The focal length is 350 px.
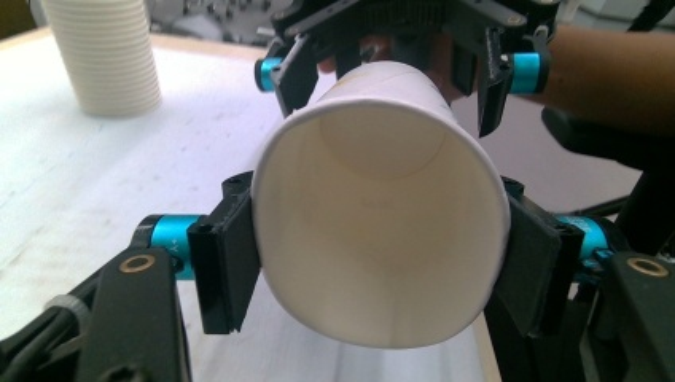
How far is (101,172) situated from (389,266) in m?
0.249

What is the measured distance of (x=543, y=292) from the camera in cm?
7.3

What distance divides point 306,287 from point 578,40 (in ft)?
1.099

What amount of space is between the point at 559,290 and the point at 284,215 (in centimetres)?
7.0

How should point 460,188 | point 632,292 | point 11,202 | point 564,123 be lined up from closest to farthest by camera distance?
point 632,292
point 460,188
point 11,202
point 564,123

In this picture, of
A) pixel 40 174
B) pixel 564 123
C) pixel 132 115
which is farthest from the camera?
pixel 564 123

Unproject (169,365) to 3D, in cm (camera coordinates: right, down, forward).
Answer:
(-2.4, 2.4, 4.8)

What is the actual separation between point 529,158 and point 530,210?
5.545 feet

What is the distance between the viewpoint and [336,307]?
99 mm

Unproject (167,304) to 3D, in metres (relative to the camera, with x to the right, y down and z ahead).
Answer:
(-0.029, 0.019, 0.059)

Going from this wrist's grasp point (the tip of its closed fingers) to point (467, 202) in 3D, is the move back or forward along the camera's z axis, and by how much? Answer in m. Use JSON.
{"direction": "back", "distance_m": 0.018}

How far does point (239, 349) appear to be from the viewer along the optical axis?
0.170 metres

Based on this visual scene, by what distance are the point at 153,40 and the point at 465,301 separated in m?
0.561

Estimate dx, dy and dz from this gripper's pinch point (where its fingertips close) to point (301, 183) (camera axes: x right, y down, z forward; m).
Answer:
(-0.021, -0.010, 0.001)

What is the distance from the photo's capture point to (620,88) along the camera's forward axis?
30.3cm

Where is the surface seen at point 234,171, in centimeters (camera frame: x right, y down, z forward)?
(-8.4, -1.6, 28.1)

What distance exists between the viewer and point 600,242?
7.9 centimetres

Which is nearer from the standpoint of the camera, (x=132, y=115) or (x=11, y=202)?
(x=11, y=202)

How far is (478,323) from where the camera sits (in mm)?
198

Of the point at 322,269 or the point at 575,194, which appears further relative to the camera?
the point at 575,194

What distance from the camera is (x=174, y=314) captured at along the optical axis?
0.057 m

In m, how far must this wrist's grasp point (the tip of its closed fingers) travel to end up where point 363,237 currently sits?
0.011

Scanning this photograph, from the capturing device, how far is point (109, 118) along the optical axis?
0.318m

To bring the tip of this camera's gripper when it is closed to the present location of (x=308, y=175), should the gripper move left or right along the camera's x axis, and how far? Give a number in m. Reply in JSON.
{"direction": "left", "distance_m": 0.020}

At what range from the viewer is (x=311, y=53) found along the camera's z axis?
16.5 cm

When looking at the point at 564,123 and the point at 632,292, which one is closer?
the point at 632,292
